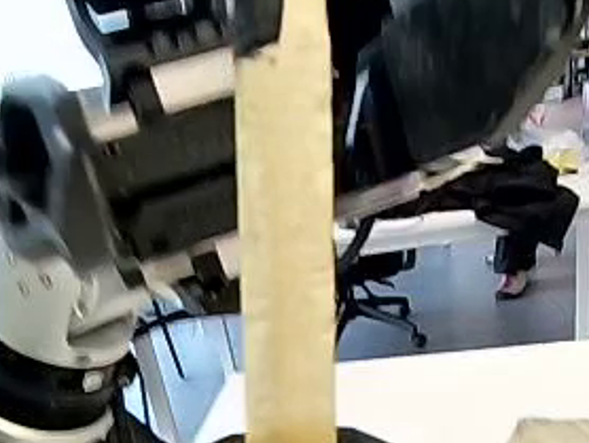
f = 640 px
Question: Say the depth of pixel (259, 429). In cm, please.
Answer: 7.9 cm

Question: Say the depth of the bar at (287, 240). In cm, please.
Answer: 8.5 cm

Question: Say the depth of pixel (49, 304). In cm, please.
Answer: 27.4 cm

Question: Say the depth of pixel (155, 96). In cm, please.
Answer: 19.0 cm

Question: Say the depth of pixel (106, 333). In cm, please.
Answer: 29.0 cm

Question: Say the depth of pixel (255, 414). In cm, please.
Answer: 8.0 cm

